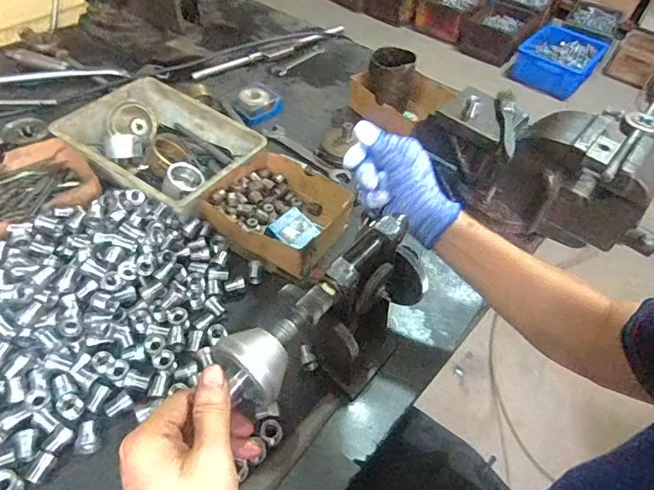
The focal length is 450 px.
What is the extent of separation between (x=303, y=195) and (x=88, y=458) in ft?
1.298

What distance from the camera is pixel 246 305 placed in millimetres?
523

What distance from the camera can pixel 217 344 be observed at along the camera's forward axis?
472mm

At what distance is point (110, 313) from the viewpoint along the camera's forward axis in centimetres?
47.2

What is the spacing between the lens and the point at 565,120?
0.577 meters

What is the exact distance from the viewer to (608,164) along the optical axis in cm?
51.9

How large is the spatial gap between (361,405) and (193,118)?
47.9 centimetres

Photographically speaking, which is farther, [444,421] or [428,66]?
[428,66]

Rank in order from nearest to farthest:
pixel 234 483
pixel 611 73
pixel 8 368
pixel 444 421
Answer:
pixel 234 483 → pixel 8 368 → pixel 444 421 → pixel 611 73

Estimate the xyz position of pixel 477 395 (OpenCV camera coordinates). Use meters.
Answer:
(0.373, 0.373, 1.117)

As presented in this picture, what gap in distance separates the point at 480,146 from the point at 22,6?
198.0 centimetres

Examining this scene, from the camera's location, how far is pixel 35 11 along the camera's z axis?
180.0 centimetres

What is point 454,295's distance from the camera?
22.25 inches

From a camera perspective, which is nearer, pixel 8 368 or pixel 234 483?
pixel 234 483

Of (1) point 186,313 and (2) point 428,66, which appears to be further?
(2) point 428,66

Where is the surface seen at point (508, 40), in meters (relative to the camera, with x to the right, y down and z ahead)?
(0.945, -1.065, 2.349)

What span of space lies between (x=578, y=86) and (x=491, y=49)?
469 millimetres

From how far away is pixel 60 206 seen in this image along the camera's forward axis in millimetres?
546

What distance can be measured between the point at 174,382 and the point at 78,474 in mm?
104

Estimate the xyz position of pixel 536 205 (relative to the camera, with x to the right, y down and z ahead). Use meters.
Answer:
(0.288, -0.055, 0.619)

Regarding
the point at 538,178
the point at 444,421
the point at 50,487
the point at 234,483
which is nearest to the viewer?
the point at 234,483

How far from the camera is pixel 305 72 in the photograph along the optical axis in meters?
0.889

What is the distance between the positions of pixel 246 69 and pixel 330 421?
696 mm
